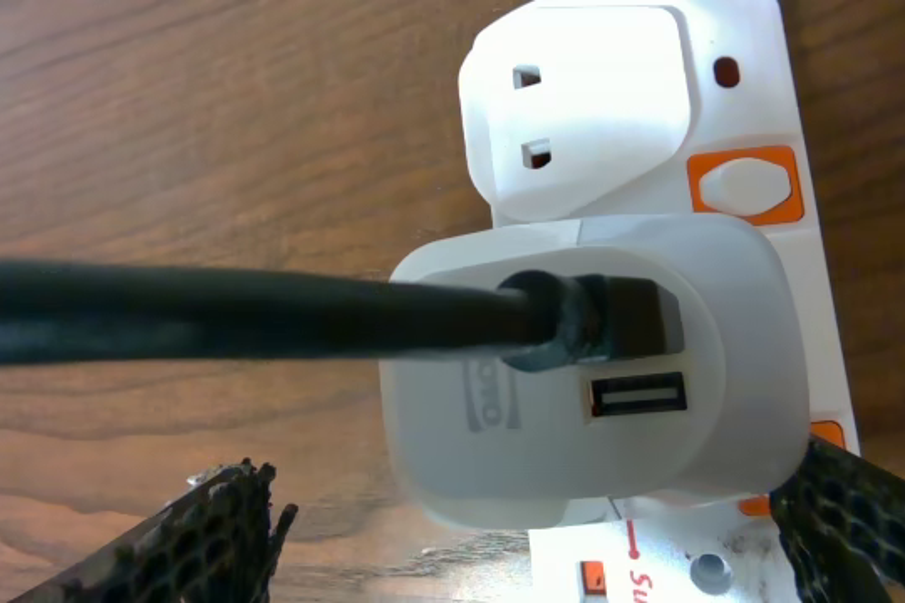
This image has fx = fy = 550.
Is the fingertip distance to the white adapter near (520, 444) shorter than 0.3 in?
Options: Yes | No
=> No
